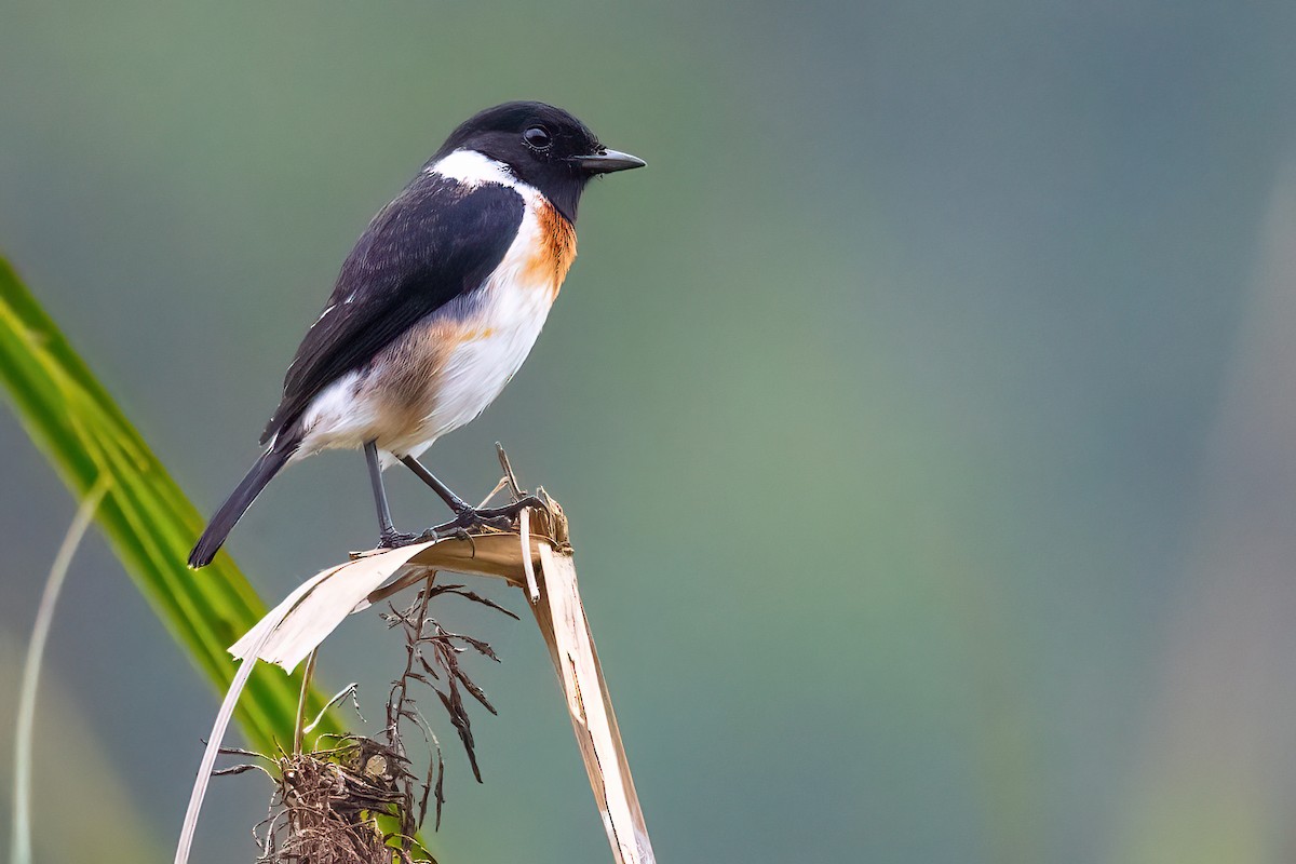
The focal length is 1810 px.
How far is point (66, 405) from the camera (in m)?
0.305
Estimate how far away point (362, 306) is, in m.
0.360
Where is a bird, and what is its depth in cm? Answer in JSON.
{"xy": [434, 311], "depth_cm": 36.6}
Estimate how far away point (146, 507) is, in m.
0.306
